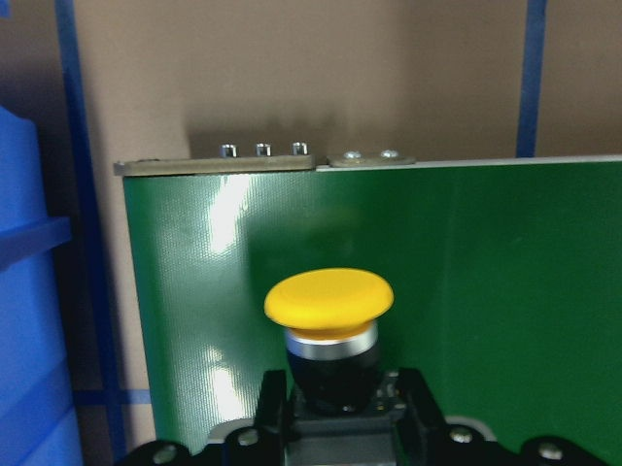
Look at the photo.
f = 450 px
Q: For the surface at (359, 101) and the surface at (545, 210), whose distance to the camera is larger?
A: The surface at (359, 101).
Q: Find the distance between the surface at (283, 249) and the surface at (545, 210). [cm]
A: About 10.6 cm.
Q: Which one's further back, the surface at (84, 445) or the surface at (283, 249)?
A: The surface at (84, 445).
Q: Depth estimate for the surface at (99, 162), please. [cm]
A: About 24.5 cm.
